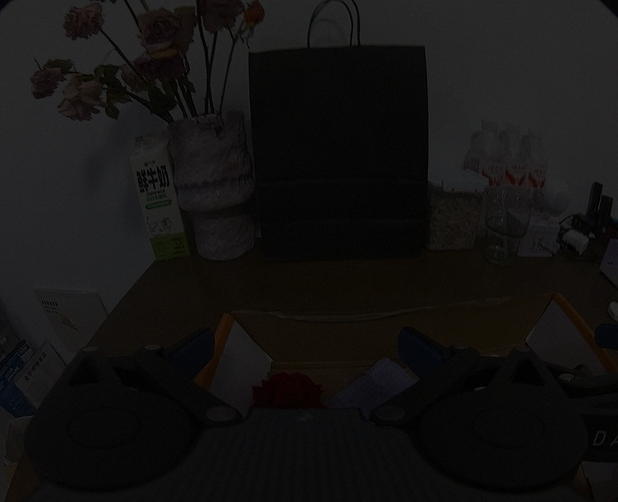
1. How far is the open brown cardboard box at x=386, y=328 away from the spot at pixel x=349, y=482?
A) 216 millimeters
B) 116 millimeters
A
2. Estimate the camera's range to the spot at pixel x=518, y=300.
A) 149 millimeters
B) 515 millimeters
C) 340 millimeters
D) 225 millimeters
D
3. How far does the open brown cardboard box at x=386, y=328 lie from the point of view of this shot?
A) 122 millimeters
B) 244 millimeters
B
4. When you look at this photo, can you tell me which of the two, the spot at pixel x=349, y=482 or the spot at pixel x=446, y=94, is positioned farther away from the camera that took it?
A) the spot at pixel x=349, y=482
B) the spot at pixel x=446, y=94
B
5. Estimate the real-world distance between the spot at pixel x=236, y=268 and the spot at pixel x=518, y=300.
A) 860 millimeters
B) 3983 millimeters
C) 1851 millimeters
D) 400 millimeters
D
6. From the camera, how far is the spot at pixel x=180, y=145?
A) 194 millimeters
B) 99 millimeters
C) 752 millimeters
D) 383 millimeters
D
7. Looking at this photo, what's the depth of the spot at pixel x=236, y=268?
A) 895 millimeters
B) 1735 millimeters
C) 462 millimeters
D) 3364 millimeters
C
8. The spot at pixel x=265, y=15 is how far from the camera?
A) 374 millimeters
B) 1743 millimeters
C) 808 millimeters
A
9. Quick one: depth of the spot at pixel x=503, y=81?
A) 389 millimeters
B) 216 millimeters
A
